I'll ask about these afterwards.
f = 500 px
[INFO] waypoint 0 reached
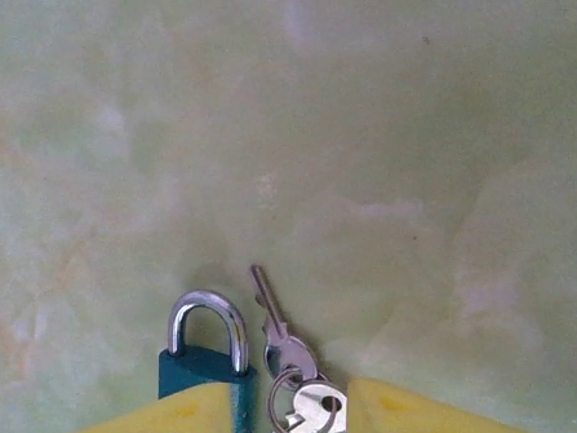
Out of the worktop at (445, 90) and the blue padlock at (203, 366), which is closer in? the worktop
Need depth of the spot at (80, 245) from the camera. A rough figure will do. 14 centimeters
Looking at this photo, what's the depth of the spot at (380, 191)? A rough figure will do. 10 centimeters
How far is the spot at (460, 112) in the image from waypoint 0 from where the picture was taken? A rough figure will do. 9 centimeters
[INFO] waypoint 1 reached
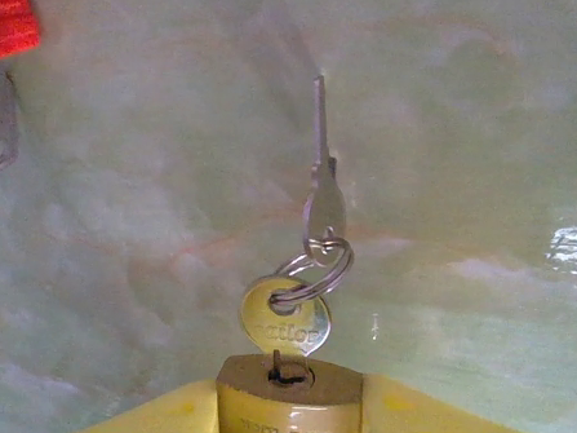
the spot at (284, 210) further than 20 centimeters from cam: no
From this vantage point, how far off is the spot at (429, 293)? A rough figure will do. 10 centimeters
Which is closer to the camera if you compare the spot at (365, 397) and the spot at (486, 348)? the spot at (365, 397)
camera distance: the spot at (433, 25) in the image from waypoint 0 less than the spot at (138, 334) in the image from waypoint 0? yes
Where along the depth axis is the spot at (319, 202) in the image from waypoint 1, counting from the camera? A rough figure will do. 10 centimeters
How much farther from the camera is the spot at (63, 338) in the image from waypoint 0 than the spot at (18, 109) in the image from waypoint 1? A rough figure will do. 3 centimeters
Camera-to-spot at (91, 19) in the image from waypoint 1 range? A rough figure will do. 10 centimeters
